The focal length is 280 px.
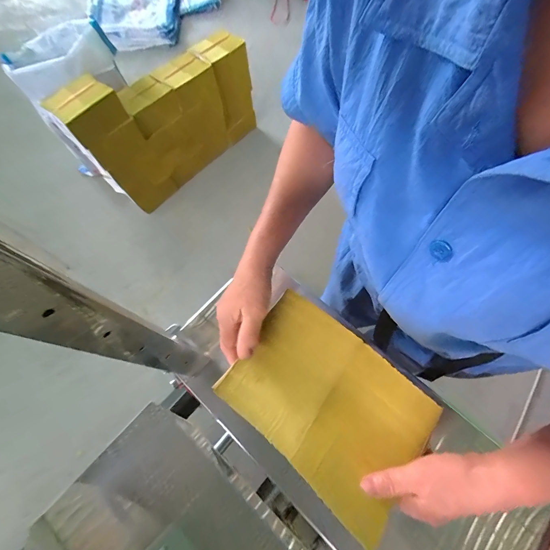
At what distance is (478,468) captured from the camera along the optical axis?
25.6 centimetres

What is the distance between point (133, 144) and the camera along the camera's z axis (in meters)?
1.207

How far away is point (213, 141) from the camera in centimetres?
154.1

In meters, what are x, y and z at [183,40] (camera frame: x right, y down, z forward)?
(-0.688, -1.764, 2.175)

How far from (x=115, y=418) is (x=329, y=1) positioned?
160.6 centimetres

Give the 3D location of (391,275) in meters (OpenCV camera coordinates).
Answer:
(0.099, 0.000, 0.238)

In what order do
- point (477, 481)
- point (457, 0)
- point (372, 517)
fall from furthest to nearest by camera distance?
point (372, 517) → point (477, 481) → point (457, 0)

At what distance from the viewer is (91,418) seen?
1265mm

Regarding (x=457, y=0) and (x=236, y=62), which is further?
(x=236, y=62)

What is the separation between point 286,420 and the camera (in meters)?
0.324

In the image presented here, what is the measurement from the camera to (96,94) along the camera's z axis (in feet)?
3.358

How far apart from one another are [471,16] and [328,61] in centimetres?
15.2

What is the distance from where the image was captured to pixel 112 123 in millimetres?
1103

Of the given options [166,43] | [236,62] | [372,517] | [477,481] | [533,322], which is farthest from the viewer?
[166,43]

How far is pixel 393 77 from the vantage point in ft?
0.603

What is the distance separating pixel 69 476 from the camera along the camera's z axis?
1.167 metres

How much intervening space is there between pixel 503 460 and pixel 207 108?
1604 mm

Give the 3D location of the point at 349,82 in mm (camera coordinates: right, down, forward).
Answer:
(58, -150, 221)

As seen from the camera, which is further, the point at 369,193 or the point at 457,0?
the point at 369,193

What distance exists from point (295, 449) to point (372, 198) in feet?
0.891

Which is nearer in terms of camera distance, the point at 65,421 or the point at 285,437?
the point at 285,437

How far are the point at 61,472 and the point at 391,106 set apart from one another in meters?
1.629

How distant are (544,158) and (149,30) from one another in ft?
9.292
